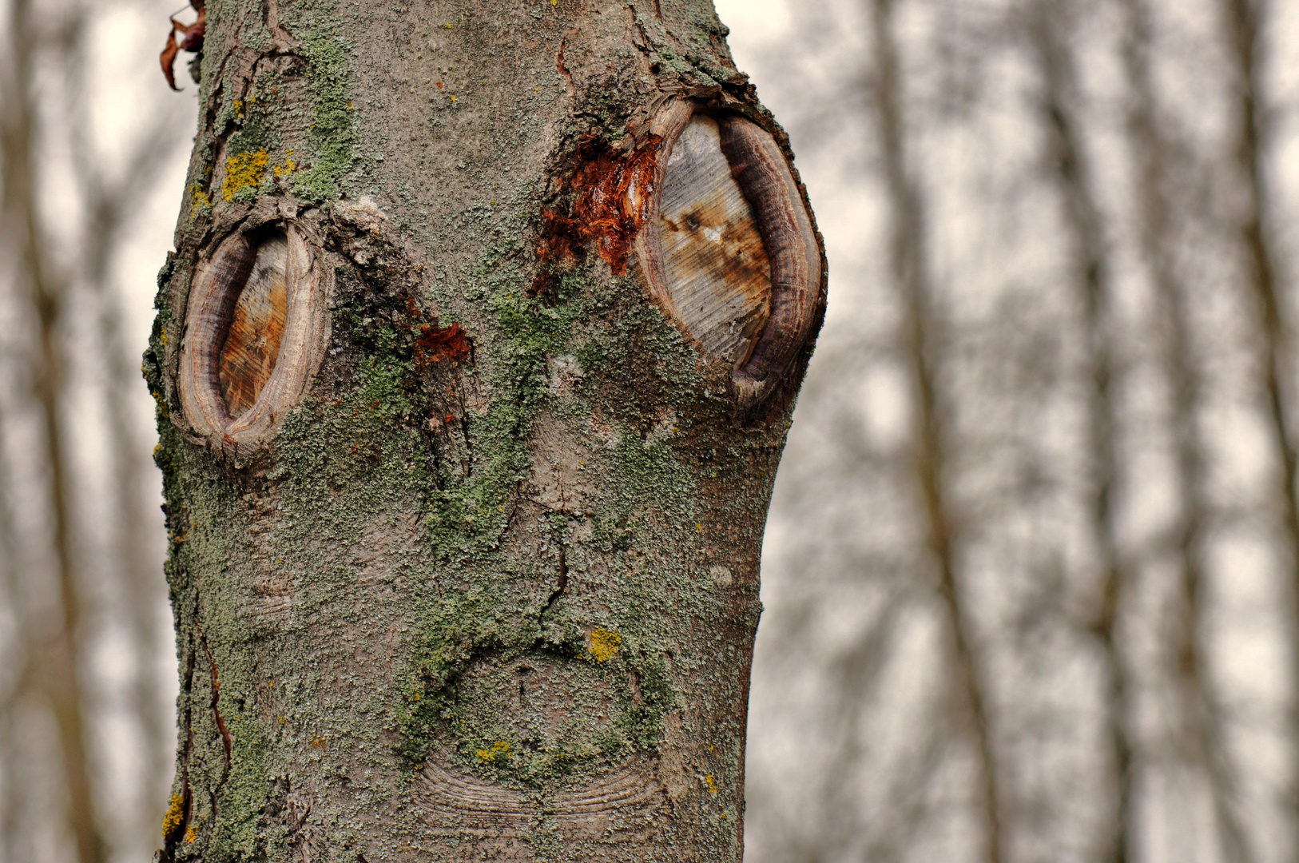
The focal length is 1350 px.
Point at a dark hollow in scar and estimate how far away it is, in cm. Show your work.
Location: (253, 325)
Endpoints: (232, 417), (277, 232)
Size in pixels = √((277 - 232)² + (417 - 232)²) = 190 px
Real size ≈ 6.4 cm
Depth = focal length × real size / size in pixels = 1350 × 6.4 / 190 = 45.5 cm
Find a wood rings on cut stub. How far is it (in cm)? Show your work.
Location: (732, 244)
Endpoints: (693, 104), (771, 393)
Size in pixels = √((771 - 693)² + (393 - 104)²) = 299 px
Real size ≈ 10.1 cm
Depth = focal length × real size / size in pixels = 1350 × 10.1 / 299 = 45.6 cm
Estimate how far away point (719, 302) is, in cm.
45.3
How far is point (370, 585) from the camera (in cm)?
43.4
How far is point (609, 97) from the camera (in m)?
0.454
